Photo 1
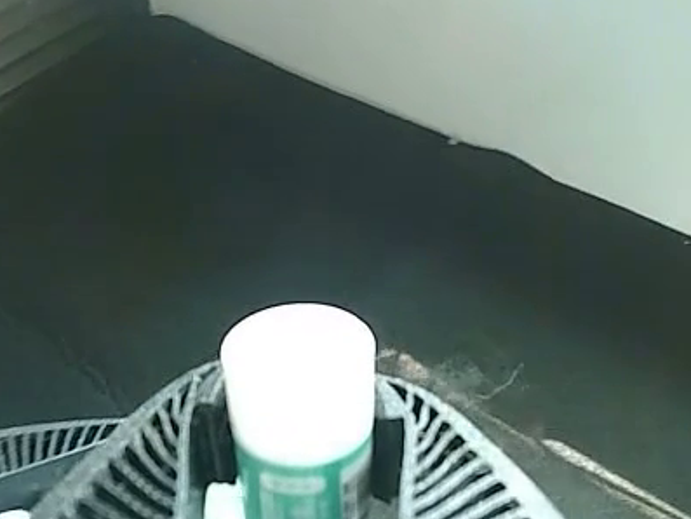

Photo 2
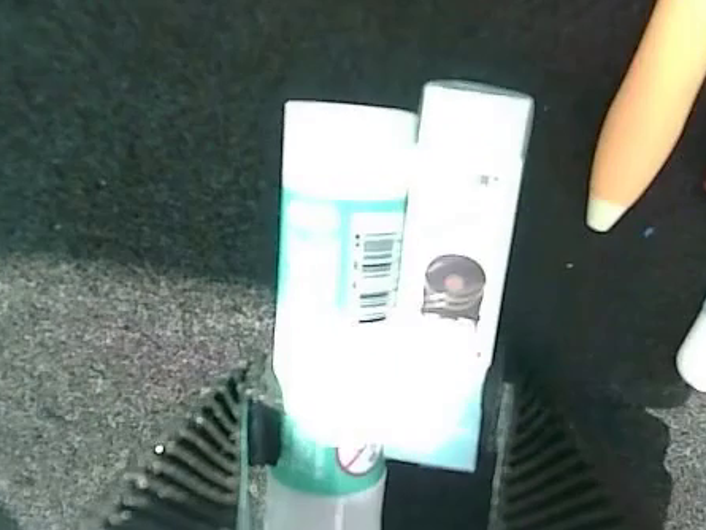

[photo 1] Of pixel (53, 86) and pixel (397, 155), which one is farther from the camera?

pixel (53, 86)

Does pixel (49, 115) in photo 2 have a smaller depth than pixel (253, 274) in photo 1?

Yes.

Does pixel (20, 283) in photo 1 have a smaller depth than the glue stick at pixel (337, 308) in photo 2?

No.

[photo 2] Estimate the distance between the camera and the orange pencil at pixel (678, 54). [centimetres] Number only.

9.8

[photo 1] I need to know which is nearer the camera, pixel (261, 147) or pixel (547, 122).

pixel (547, 122)

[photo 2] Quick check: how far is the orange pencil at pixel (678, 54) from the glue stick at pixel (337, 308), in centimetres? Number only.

6.3

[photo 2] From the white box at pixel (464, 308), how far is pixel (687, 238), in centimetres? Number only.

4.2

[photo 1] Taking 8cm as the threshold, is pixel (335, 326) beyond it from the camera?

Yes.

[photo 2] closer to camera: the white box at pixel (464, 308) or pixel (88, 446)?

white box at pixel (464, 308)

